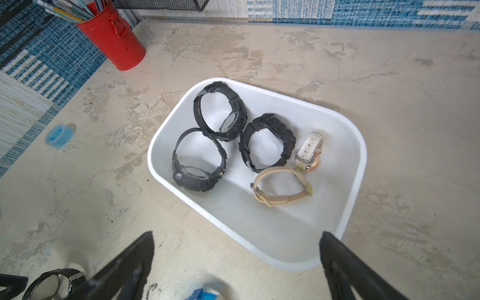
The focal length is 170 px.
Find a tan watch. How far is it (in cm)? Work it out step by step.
Pixel: (270, 200)
Opposite edges: (274, 166), (286, 203)
Size in pixels = sqrt((286 - 274)^2 + (203 - 166)^2) = 39 px
True size ≈ 4.7 cm
Distance = focal length * true size / size in pixels = 170 * 4.7 / 39 = 20.5 cm
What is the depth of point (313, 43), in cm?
34.3
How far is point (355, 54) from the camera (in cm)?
30.6
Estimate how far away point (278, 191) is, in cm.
23.5
